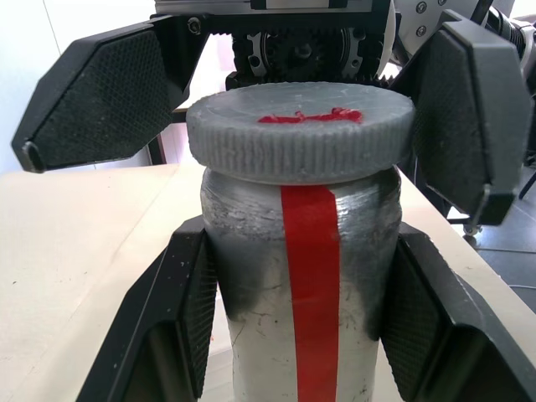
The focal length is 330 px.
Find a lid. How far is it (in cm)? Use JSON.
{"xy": [300, 133], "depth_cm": 5.6}
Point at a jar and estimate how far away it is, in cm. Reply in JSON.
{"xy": [301, 301], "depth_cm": 6.8}
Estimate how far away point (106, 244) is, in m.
0.423
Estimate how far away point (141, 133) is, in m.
0.081
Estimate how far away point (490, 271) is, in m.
0.332
